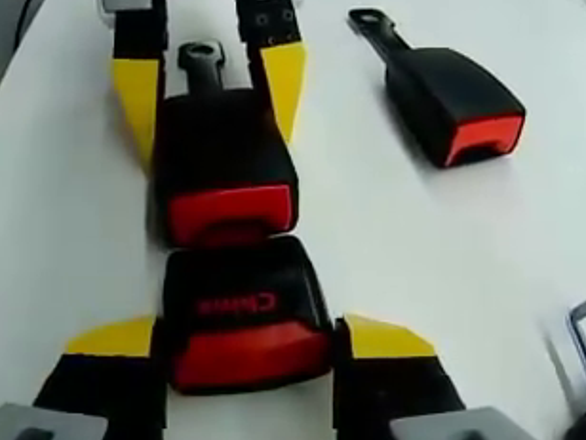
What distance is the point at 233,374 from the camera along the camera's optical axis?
0.107 m

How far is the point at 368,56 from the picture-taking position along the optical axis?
24.6 centimetres

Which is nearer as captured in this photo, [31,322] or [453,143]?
[31,322]

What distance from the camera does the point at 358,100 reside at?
0.717 ft

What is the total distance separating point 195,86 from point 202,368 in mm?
155

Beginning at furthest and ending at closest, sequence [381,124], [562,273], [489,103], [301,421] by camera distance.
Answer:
[381,124]
[489,103]
[562,273]
[301,421]

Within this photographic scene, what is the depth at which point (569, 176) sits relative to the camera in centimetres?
18.9

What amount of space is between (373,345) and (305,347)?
0.80 inches

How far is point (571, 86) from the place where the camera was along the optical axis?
240mm

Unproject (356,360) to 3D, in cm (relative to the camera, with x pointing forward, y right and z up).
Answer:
(9.3, 1.6, -3.5)

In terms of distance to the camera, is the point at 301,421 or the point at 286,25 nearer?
the point at 301,421

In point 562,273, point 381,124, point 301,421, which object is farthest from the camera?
point 381,124

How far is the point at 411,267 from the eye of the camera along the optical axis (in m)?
0.158

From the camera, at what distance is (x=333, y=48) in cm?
25.0

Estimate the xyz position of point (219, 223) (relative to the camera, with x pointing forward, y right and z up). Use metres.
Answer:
(0.141, -0.026, -0.002)

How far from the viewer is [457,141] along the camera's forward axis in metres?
0.172

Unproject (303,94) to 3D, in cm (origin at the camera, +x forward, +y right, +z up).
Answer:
(22.0, 0.7, 7.1)

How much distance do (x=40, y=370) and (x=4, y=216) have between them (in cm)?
8.5

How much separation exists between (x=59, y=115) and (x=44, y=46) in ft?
0.351

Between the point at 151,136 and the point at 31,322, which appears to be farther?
the point at 151,136

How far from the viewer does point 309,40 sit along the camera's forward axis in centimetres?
25.5

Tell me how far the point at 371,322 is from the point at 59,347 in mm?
112

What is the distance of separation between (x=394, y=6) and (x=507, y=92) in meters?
0.161
